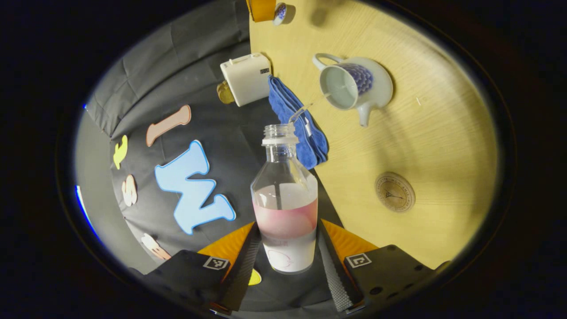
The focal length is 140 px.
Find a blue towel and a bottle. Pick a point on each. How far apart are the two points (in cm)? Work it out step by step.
Blue towel: pixel (313, 146), depth ≈ 43.7 cm
Bottle: pixel (284, 184), depth ≈ 10.2 cm
Gap in the image plane ≈ 11.6 cm
Depth gap = 43.7 - 10.2 = 33.5 cm
Distance = √(gap in the image plane² + depth gap²) = √(11.6² + 33.5²) = 35.5 cm
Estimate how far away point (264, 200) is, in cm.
10.3
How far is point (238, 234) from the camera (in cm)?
10.7
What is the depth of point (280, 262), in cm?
11.3
